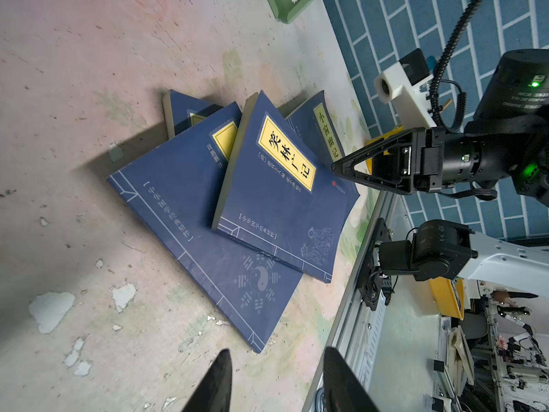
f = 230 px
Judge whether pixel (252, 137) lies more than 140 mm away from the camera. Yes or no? Yes.
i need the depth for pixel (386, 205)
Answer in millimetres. Around 581 mm.
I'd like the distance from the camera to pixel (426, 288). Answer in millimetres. Around 741 mm.
